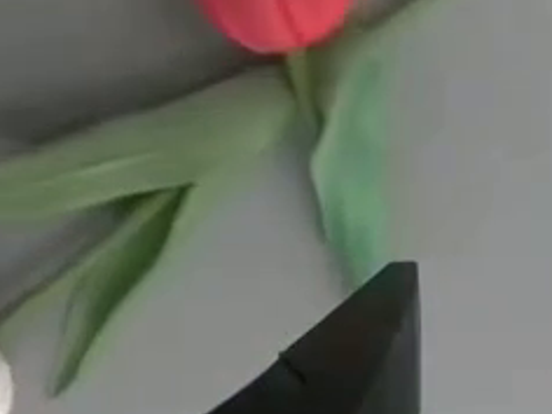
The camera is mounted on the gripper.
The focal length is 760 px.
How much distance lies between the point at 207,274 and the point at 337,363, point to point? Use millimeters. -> Roughly 114 mm.
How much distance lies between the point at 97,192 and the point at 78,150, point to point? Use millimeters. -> Roughly 9 mm.
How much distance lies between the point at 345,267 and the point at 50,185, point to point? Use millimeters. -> Roughly 71 mm.
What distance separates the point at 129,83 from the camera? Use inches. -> Looks like 6.5 in.
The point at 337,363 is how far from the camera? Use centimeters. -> The camera is 7.3 cm from the point at 337,363.
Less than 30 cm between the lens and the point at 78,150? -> yes
